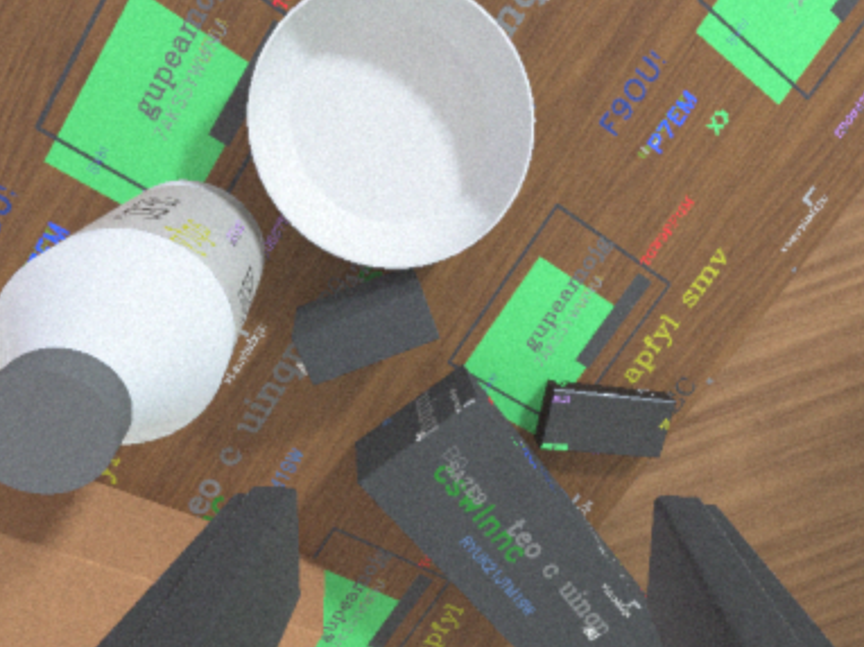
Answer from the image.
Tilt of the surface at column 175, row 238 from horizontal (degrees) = 90°
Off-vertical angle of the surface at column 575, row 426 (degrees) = 90°
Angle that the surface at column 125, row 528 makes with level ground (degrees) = 90°
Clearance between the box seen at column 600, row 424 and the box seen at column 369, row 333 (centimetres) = 7.3 cm
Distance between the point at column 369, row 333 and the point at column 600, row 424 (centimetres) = 13.6 cm
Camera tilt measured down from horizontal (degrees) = 70°
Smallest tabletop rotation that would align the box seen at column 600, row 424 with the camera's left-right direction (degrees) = 10°
